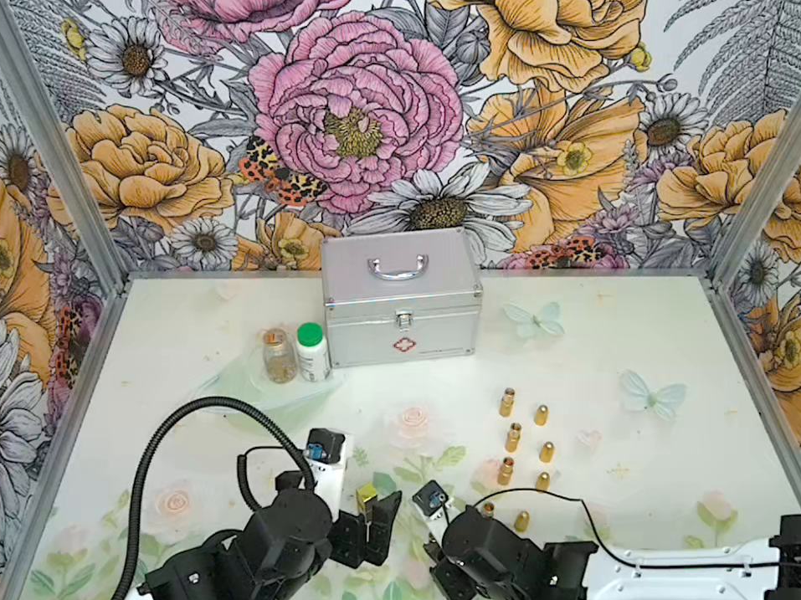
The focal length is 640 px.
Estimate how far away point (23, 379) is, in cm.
97.5
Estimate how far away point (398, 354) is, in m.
1.093
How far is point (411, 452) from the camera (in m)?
0.994
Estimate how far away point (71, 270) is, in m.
1.126
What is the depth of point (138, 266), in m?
1.270
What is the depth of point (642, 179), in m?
1.117
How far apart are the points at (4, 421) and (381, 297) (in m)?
0.586
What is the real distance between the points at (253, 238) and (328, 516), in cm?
75.7
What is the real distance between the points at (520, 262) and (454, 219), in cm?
17.8
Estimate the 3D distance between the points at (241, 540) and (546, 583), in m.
0.303
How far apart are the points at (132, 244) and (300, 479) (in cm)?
72.2
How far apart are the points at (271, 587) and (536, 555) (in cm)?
27.7
